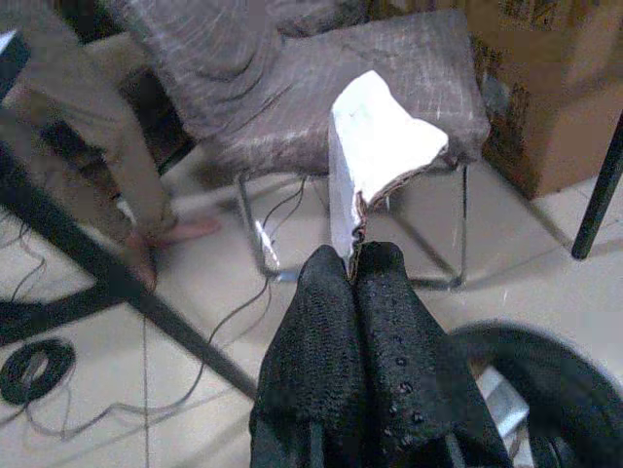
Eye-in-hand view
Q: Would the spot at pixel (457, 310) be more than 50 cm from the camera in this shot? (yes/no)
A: yes
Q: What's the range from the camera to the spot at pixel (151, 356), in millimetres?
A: 899 mm
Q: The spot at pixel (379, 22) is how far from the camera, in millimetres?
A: 765 mm
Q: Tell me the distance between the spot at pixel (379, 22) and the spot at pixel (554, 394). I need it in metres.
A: 0.694 m
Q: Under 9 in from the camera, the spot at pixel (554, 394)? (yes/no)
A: no
